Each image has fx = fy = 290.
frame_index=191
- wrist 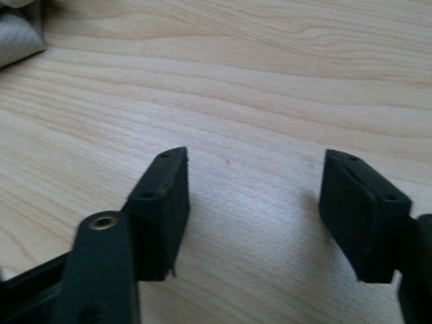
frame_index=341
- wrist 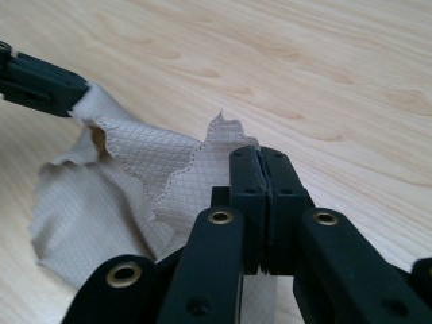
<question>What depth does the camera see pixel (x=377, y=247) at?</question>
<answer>About 158 millimetres.</answer>
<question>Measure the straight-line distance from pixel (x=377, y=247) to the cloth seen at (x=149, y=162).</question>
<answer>About 133 millimetres.</answer>
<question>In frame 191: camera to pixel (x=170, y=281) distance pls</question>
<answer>About 96 millimetres.</answer>
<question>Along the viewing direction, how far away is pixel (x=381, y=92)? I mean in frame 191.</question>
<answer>About 133 millimetres.</answer>
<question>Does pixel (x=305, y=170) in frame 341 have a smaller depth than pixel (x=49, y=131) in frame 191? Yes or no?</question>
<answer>No.</answer>
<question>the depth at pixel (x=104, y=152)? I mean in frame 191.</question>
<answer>About 122 millimetres.</answer>
